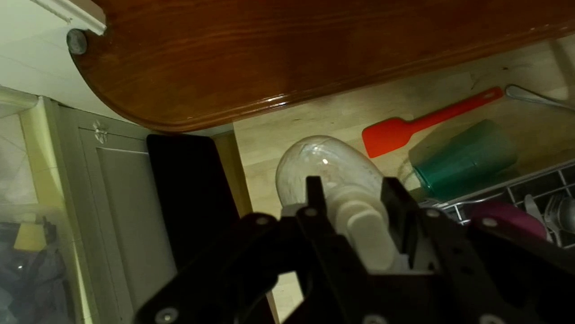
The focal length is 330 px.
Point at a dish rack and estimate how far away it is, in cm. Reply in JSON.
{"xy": [551, 181], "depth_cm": 53.8}
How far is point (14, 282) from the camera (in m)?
0.608
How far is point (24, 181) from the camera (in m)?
0.669
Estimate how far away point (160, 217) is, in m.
1.040
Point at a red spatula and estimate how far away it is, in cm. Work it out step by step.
Location: (386, 135)
Endpoints: (364, 144), (502, 91)
Apparent span = √((502 - 364)² + (144 - 91)²) = 148 px
Actual span ≈ 26.3 cm
Depth = focal length · actual span / apparent span = 330 · 26.3 / 148 = 58.6 cm
